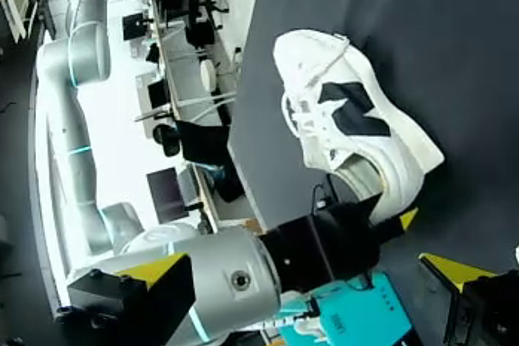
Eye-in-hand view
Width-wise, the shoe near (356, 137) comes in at 13.0 cm.
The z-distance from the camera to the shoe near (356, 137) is 35.1 cm.
